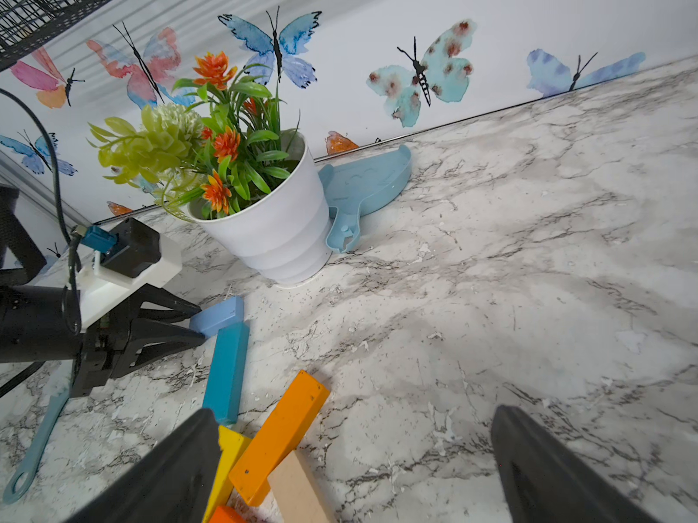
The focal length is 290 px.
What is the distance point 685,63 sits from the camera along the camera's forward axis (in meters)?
0.340

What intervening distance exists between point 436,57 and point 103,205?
72.6cm

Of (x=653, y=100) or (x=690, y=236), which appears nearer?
(x=690, y=236)

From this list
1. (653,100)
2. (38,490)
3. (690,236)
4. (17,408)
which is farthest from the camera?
(17,408)

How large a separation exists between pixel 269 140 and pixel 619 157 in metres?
0.342

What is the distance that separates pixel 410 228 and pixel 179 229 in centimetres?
41.1

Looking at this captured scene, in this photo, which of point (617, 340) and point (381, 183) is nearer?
point (617, 340)

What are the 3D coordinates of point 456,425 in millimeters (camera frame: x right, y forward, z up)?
(74, 203, -105)

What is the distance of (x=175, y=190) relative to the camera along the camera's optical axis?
0.287m

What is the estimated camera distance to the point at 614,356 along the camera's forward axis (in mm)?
196

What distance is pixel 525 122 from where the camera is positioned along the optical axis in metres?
0.372

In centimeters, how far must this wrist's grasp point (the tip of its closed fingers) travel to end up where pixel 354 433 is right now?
14.6

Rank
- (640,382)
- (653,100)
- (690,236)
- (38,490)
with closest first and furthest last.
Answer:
(640,382) < (690,236) < (38,490) < (653,100)

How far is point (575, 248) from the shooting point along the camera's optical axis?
250 millimetres

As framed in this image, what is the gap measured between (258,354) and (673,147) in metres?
0.442

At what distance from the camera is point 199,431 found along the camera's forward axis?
0.089m

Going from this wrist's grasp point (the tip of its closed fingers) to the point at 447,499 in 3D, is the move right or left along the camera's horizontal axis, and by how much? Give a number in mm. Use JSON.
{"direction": "right", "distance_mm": 60}

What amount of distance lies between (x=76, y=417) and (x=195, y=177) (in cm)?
28.8

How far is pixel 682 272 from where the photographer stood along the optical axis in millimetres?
212

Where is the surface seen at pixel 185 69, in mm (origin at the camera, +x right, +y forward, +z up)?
(-245, 436, 268)

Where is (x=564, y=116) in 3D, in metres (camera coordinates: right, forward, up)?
(0.262, 0.355, 0.165)

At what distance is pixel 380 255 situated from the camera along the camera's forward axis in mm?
320

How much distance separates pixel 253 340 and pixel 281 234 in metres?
0.115

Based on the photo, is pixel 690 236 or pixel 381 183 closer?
pixel 690 236

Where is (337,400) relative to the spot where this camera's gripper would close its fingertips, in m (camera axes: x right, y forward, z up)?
(-0.010, 0.147, -0.057)

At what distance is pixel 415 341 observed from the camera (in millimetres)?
249

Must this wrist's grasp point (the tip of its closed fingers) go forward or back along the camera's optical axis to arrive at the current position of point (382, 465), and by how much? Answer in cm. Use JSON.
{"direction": "forward", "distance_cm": 10.9}
